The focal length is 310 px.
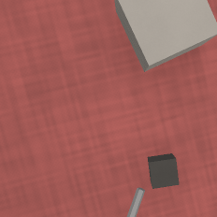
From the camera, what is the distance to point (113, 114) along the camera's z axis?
26.2 cm

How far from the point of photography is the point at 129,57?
259mm

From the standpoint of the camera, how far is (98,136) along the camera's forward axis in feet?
0.865

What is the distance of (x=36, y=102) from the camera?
0.265 meters

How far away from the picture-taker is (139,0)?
0.204 m

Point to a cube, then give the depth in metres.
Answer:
(164, 13), 0.203 metres

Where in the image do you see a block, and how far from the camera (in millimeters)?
(163, 170), 240 millimeters

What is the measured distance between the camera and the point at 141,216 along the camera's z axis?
0.264m
